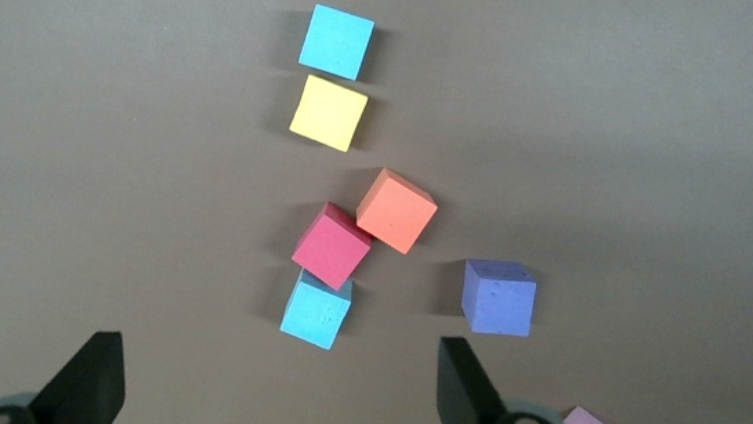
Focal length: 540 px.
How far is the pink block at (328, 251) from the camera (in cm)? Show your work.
Real size ≈ 7.4 cm
Endpoints: (312, 274), (353, 218)
Size in the image = √((353 - 312)² + (274 - 218)²) = 69 px
Depth = focal length × real size / size in the image = 540 × 7.4 / 69 = 57.9 cm
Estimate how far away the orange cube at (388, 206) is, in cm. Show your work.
Real size ≈ 6.6 cm
Endpoints: (368, 193), (422, 229)
Size in the image = √((422 - 368)² + (229 - 193)²) = 65 px
Depth = focal length × real size / size in the image = 540 × 6.6 / 65 = 54.8 cm
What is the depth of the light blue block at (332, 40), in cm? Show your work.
Real size ≈ 5.9 cm
Endpoints: (306, 32), (364, 51)
Size in the image = √((364 - 306)² + (51 - 32)²) = 61 px
Depth = focal length × real size / size in the image = 540 × 5.9 / 61 = 52.2 cm
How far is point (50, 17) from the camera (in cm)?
59.1
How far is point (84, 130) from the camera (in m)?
0.61
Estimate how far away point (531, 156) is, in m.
0.59
